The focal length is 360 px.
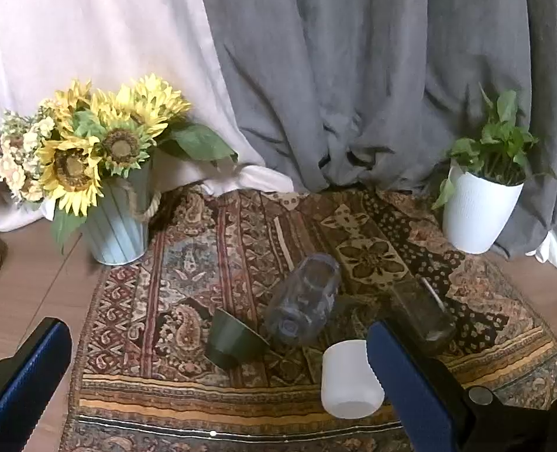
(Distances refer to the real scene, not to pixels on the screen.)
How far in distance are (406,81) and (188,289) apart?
16.98 inches

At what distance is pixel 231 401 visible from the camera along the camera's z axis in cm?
33.8

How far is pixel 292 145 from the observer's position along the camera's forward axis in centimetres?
59.2

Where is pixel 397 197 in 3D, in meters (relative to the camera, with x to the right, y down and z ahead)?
(0.243, -0.056, 0.704)

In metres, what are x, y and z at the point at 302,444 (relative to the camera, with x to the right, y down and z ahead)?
(0.031, 0.210, 0.302)

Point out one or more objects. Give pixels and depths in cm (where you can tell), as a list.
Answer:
- dark green cup (232,337): 35.8 cm
- white cup (351,378)
- dark square glass (422,312)
- sunflower vase (114,223): 44.6 cm
- clear plastic cup (305,298)
- white plant pot (477,209): 49.8 cm

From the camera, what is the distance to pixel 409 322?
399mm

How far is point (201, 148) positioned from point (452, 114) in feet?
1.512

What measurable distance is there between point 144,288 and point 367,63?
0.469 metres

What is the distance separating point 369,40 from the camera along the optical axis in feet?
1.586

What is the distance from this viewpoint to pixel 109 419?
0.300 m

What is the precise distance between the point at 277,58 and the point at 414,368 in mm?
498

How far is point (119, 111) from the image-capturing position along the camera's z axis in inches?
13.05

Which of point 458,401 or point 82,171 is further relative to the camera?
point 82,171

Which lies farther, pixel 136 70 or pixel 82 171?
pixel 136 70

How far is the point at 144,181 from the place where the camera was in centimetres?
42.3

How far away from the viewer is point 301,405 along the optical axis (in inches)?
13.36

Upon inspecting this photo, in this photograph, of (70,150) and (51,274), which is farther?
(51,274)
